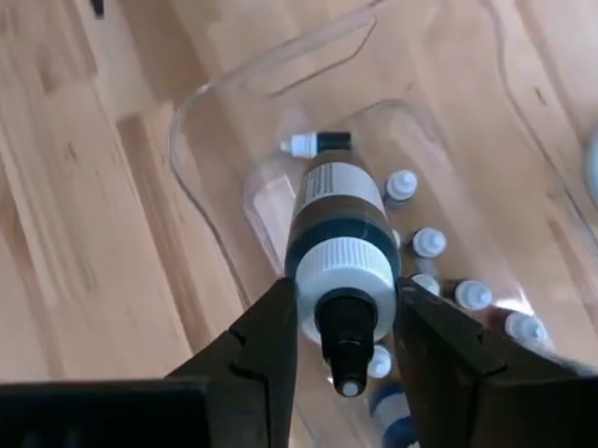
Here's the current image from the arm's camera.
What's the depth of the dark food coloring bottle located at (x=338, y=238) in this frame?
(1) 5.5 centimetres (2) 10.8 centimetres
(2)
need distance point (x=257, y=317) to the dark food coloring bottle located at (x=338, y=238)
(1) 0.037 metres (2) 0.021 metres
(1)
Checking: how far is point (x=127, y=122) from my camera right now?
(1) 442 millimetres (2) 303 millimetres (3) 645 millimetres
(2)
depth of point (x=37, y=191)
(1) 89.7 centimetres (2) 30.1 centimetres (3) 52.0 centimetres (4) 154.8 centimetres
(2)
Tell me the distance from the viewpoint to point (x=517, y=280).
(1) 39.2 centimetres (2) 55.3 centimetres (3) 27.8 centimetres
(3)
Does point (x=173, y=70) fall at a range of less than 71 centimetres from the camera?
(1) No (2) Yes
(2)
